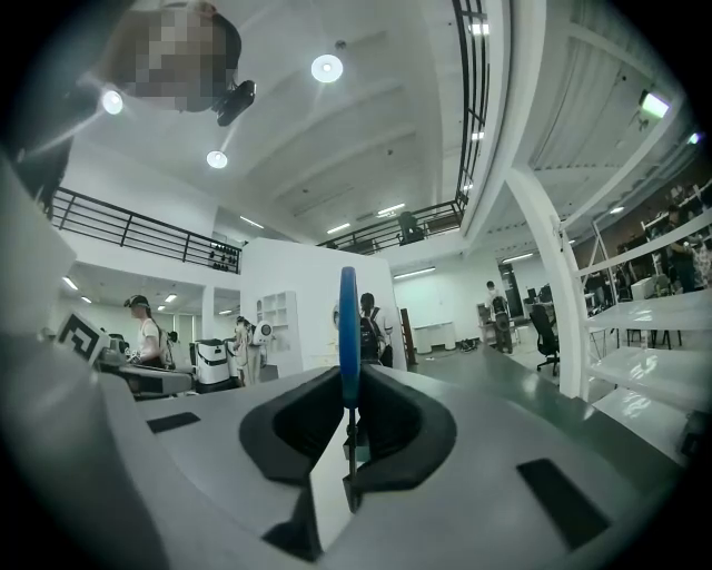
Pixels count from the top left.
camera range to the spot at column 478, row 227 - 2.60 m
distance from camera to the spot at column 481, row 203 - 2.18 m
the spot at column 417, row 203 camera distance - 6.75 m
